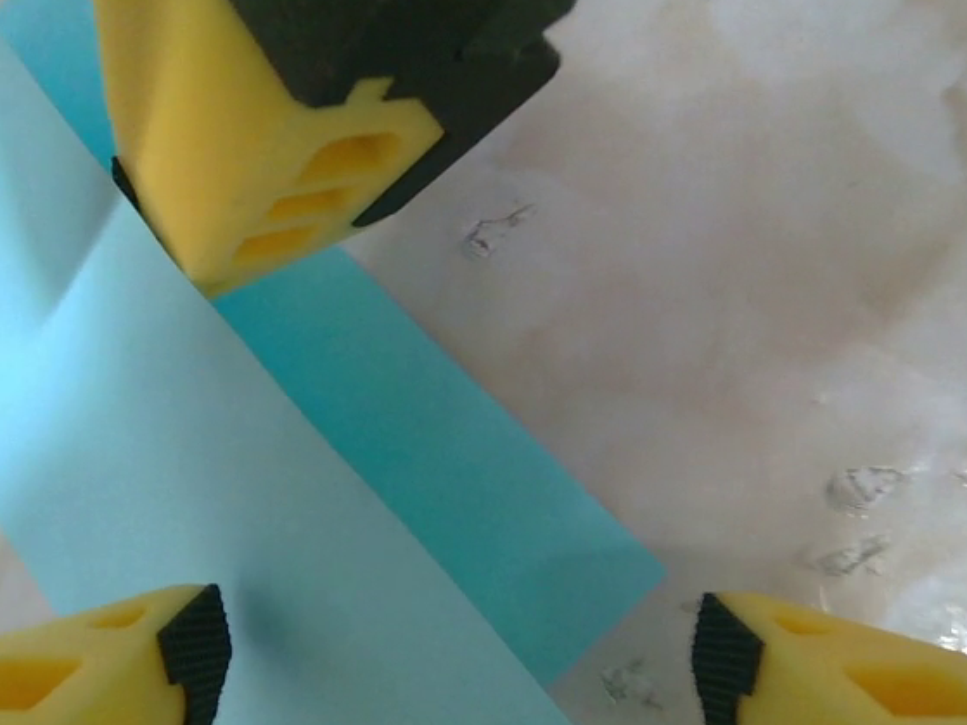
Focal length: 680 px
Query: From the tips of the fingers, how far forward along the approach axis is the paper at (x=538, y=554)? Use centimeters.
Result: 2.1 cm forward.
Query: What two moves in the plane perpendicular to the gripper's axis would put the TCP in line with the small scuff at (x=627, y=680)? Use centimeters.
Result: Move the gripper 2.7 cm right and 2.0 cm down.
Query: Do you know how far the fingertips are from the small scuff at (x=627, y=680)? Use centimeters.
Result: Approximately 3.5 cm.
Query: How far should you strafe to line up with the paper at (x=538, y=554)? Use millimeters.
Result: Just about 13 mm right.
